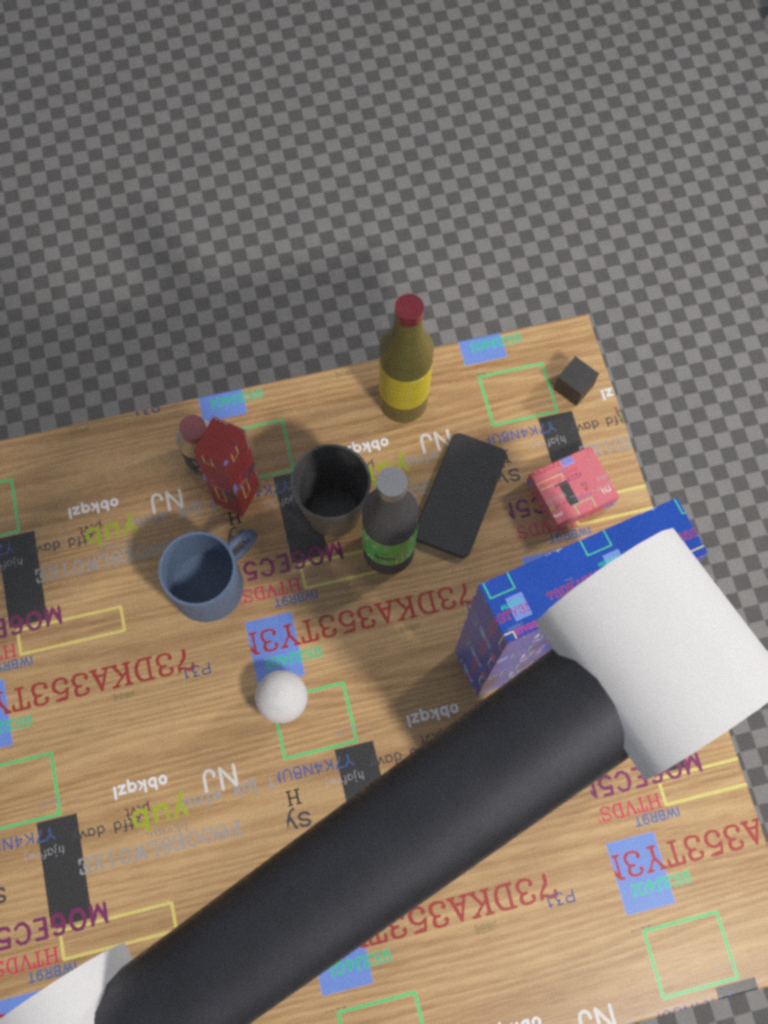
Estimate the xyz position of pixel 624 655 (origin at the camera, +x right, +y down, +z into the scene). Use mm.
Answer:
(116, 69, 530)

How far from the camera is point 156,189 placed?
7.528 ft

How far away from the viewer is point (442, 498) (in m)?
1.286

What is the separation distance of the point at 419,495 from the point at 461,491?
0.163 ft

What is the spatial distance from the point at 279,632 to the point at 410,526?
0.722 ft

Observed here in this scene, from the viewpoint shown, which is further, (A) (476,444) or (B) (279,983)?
(A) (476,444)

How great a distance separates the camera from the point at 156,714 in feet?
3.975

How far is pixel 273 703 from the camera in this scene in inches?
45.79

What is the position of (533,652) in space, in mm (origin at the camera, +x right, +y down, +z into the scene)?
(147, 138, 1075)

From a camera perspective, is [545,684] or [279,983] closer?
[545,684]

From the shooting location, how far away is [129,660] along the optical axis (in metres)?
1.230

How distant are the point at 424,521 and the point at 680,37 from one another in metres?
1.685

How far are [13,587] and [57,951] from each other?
397 millimetres

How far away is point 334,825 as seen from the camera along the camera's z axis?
592 mm

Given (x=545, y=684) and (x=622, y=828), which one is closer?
(x=545, y=684)

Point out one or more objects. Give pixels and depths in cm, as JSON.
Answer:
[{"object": "bottle", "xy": [405, 363], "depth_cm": 118.3}, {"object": "mug", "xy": [204, 574], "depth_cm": 125.8}]

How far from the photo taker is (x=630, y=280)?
2238mm

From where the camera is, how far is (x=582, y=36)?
7.975 feet
